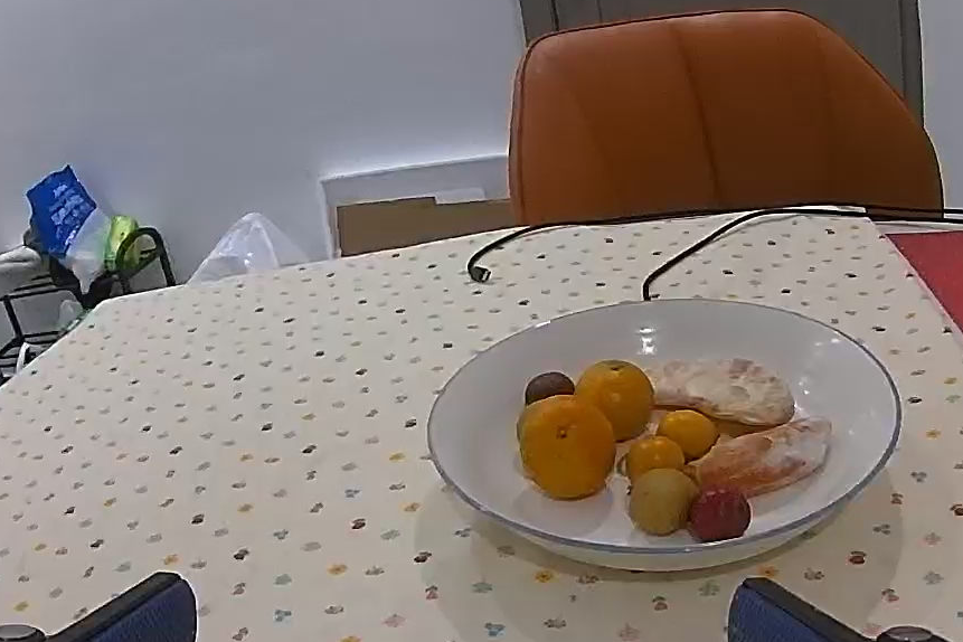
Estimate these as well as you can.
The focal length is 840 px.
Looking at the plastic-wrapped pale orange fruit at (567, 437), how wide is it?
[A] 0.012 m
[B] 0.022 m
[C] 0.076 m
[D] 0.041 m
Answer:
[D] 0.041 m
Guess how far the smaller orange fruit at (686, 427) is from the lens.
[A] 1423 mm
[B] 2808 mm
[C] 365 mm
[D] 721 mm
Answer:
[C] 365 mm
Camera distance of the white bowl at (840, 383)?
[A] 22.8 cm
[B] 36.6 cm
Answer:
[B] 36.6 cm
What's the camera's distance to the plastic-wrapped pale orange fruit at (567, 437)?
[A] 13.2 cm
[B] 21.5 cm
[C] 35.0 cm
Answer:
[C] 35.0 cm
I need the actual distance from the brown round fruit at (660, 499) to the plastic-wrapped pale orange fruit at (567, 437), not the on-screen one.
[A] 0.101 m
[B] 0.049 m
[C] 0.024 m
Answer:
[B] 0.049 m
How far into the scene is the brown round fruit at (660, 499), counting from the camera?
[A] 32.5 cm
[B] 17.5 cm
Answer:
[A] 32.5 cm
